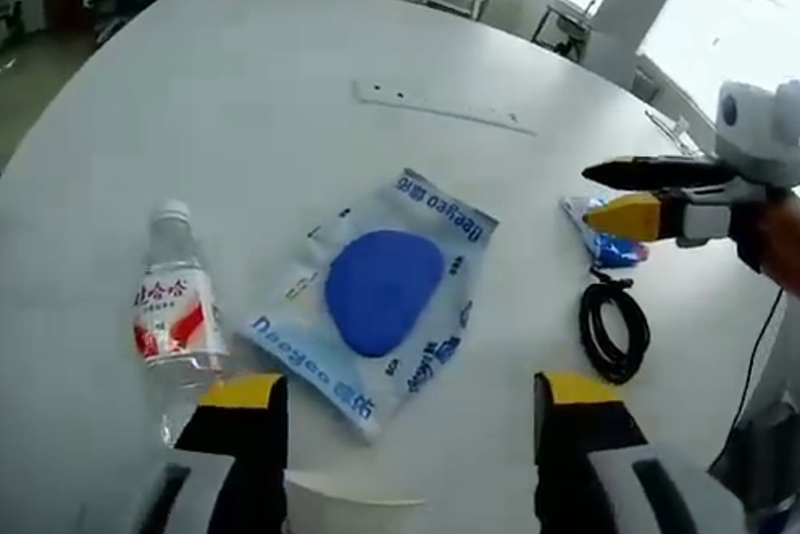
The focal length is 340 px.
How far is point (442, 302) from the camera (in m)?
0.257
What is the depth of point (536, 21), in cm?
282.3
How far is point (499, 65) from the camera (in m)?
0.675
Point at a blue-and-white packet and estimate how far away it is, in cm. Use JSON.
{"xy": [295, 328], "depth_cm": 20.0}
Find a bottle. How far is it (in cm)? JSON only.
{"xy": [181, 344], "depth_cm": 13.0}
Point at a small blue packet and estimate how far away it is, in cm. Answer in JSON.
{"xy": [612, 252], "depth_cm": 35.5}
